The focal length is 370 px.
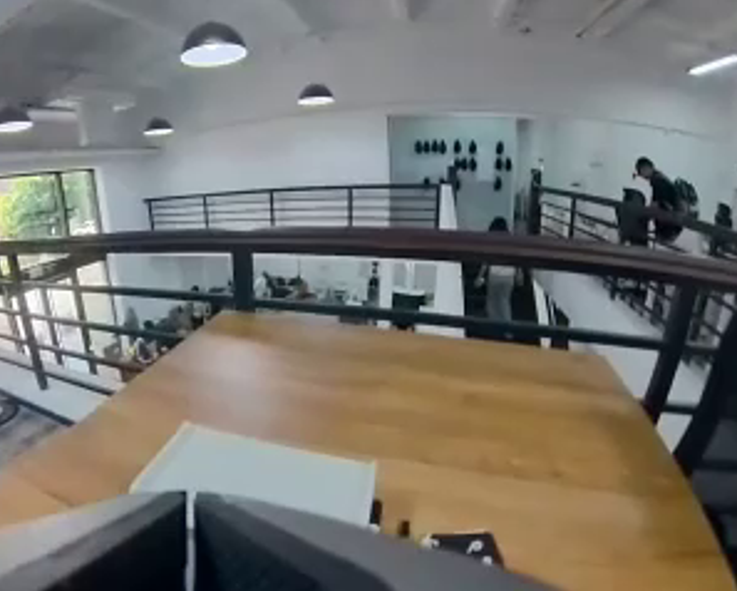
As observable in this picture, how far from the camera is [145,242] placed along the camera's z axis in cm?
115.1

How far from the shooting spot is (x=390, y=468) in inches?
20.89

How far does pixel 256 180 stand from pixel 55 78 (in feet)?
11.477

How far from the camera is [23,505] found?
0.998ft

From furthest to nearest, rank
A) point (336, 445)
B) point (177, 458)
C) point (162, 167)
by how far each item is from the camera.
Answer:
point (162, 167)
point (336, 445)
point (177, 458)

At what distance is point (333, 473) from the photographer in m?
0.406

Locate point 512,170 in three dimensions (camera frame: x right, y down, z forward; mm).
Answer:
(2511, -2064, 6654)

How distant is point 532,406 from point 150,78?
6.265 metres

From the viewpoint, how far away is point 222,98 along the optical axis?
210.78 inches

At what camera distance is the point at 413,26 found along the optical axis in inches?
202.66

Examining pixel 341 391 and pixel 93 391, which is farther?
pixel 93 391

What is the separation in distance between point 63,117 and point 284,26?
325.8 cm

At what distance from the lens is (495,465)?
55.9 cm

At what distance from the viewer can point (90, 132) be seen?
4.085 metres

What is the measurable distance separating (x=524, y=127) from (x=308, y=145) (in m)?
3.587

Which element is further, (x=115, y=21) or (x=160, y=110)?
(x=160, y=110)

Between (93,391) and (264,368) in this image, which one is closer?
(264,368)

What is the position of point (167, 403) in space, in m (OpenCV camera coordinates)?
(-0.346, 0.199, 0.587)

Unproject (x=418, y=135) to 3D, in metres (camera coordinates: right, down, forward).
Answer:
(0.928, -2.609, 6.362)

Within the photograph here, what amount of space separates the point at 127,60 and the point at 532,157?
6.473 m

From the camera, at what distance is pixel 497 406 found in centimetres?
70.8

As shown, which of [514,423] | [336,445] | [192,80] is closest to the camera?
[336,445]

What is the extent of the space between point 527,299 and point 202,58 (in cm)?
470.9
